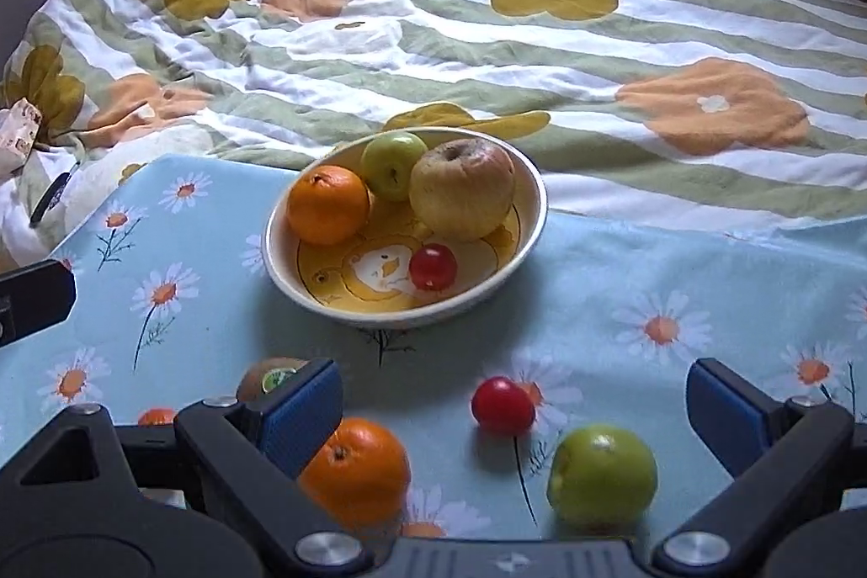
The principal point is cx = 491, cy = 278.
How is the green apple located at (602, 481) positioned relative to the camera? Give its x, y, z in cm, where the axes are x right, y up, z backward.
4.2, -12.0, -26.6

